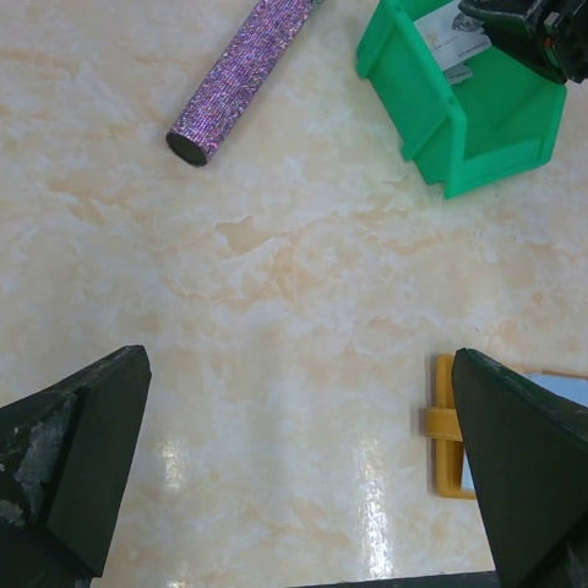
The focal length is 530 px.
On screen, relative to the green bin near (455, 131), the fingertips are lower.
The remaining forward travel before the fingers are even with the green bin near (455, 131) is 27 centimetres.
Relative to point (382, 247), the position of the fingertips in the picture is lower.
